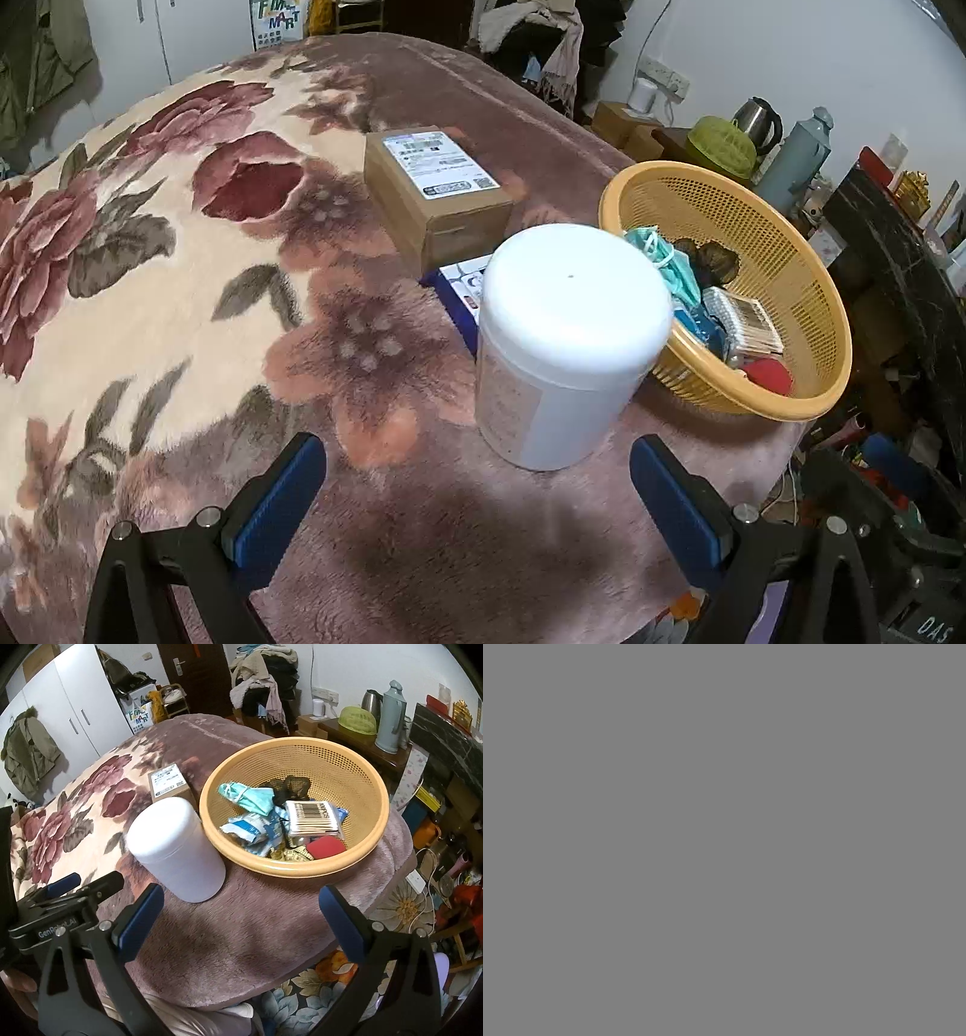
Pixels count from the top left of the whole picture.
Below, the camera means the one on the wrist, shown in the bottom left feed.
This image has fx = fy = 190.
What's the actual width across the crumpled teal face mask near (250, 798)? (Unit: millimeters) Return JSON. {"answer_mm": 37}
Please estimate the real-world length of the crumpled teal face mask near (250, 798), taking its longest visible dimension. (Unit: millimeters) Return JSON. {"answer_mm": 88}
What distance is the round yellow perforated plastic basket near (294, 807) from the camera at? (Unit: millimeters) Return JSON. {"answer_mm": 275}
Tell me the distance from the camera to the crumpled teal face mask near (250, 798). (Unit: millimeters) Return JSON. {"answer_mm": 279}
